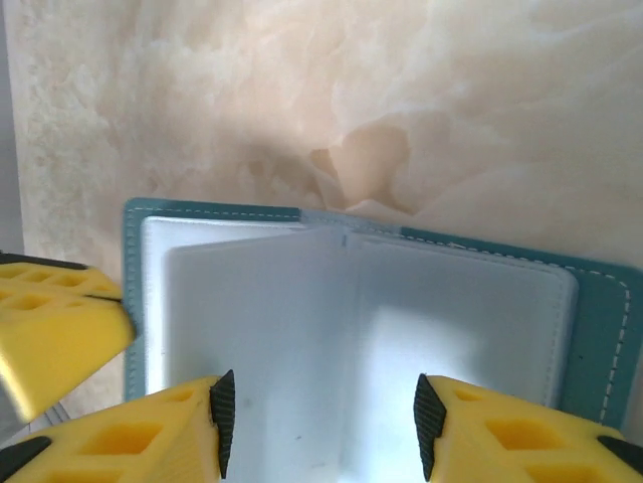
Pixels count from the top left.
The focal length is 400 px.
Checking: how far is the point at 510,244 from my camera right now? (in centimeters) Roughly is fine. 10
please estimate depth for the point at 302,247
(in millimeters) 124
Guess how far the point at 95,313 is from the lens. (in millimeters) 127
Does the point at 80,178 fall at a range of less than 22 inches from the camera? Yes.
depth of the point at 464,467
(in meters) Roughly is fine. 0.06
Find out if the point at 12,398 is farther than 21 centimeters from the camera No.
